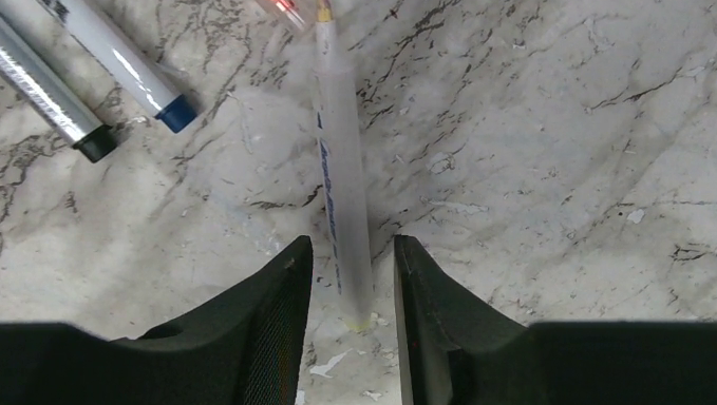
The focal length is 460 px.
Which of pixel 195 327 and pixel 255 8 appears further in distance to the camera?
pixel 255 8

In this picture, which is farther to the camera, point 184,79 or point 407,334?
point 184,79

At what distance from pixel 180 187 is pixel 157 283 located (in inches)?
1.63

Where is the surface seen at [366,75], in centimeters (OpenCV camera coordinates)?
(0.3, -3.7, 13.3)

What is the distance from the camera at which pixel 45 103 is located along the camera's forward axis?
128 millimetres

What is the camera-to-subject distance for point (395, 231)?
15.9cm

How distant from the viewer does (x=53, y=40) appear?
5.09 inches

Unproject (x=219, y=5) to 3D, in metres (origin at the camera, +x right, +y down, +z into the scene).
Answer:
(-0.038, -0.054, 0.125)

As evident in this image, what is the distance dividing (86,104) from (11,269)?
7.3 cm

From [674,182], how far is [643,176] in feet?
0.039

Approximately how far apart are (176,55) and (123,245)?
2.78 inches

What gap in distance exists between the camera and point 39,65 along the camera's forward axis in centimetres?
12.7

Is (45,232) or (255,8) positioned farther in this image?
(45,232)

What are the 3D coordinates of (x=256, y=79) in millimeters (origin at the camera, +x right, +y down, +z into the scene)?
(-30, -36, 134)

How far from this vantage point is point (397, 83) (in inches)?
5.31

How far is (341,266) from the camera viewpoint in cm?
15.9

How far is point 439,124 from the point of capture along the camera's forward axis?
0.462ft

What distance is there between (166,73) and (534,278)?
14.3 cm

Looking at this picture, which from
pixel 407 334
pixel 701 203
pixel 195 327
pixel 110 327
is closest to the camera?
pixel 195 327

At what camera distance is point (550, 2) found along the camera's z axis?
0.124 m

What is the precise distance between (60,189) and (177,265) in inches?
1.75

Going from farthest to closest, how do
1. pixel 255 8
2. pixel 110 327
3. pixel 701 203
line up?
pixel 110 327, pixel 701 203, pixel 255 8

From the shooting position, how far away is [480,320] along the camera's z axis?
8.0cm
